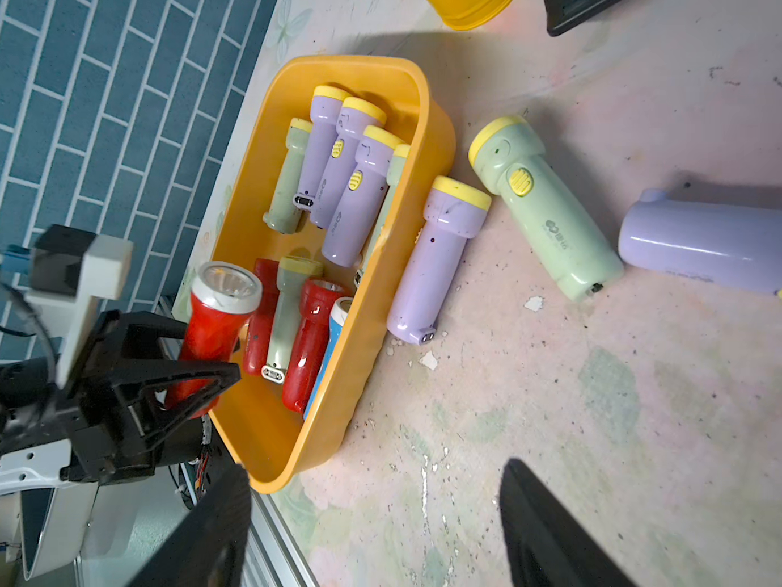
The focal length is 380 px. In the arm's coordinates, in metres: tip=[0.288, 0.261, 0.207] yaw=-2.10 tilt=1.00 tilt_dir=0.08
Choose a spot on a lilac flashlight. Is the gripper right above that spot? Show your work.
Lilac flashlight: at (757, 254)
Spot straight below the gripper: (581, 425)
Gap right in the image ≈ 0.092 m
Gap up in the image ≈ 0.076 m
Image right, in the arm's axes = (cos(yaw), sin(yaw)) = (cos(-2.10), sin(-2.10)) = (-0.505, -0.863)
Image up, in the arm's axes = (-sin(yaw), cos(yaw)) = (0.863, -0.505)
Move = gap right × image right + gap up × image up = 0.092 × (-0.505, -0.863) + 0.076 × (0.863, -0.505) = (0.019, -0.118) m
New position = tip + move = (0.288, 0.261) + (0.019, -0.118) = (0.307, 0.143) m
Distance to move = √(0.019² + (-0.118)²) = 0.120 m
Lined up (within 0.02 m)? 0.120 ≥ 0.02, so no
